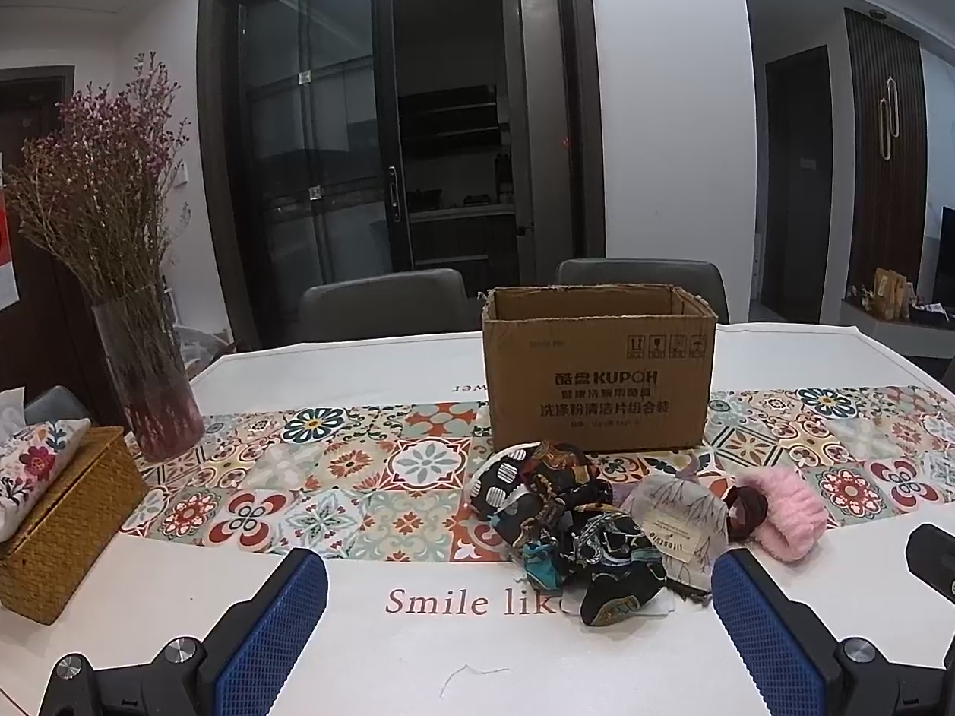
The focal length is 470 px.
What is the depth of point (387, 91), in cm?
136.2
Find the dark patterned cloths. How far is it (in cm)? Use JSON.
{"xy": [569, 519], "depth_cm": 35.3}
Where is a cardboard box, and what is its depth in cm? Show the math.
Location: (598, 366)
Opposite edges: (485, 369), (712, 369)
Apparent size = 712 − 485 = 227 px
Real size ≈ 23.0 cm
Depth = focal length × real size / apparent size = 470 × 23.0 / 227 = 47.6 cm
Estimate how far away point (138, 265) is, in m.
0.438
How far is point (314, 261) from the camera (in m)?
1.719
